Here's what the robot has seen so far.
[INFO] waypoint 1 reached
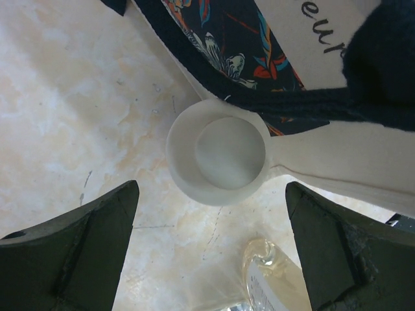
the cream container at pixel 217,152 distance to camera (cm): 13.4
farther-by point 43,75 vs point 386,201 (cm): 11.6
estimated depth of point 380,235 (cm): 7.4
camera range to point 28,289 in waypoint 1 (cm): 6.5
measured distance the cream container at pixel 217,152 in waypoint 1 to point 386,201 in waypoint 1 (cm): 9.9
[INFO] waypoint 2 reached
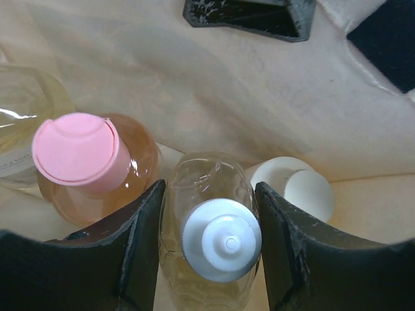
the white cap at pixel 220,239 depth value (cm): 9.6
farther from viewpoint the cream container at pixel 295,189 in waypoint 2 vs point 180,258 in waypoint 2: cream container at pixel 295,189 in waypoint 2
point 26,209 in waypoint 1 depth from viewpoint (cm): 25.9
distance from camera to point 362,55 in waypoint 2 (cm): 12.4
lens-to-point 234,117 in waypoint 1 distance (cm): 14.0
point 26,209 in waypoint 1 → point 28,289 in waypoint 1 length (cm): 24.3
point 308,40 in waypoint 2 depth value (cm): 13.2
